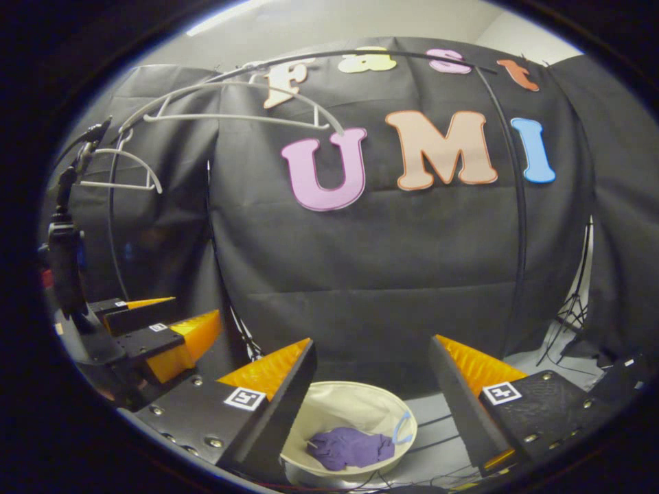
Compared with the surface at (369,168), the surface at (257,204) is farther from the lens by 3.9 inches.
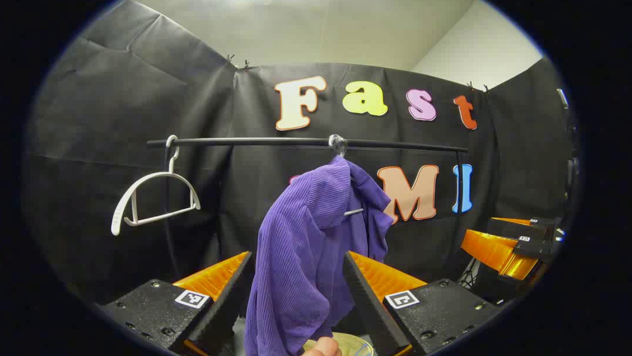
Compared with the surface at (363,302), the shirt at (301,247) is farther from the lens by 5.6 inches.
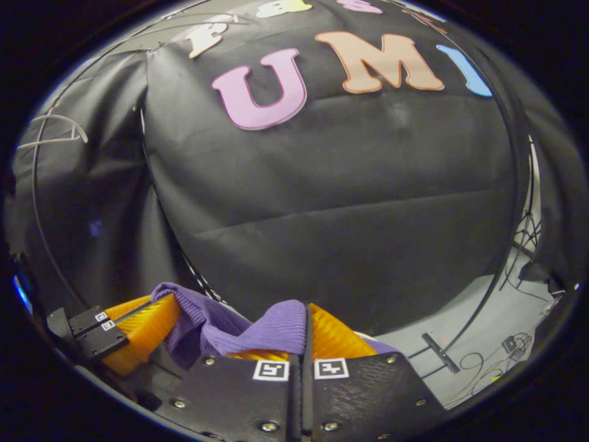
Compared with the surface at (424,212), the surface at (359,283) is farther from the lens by 4.4 inches.
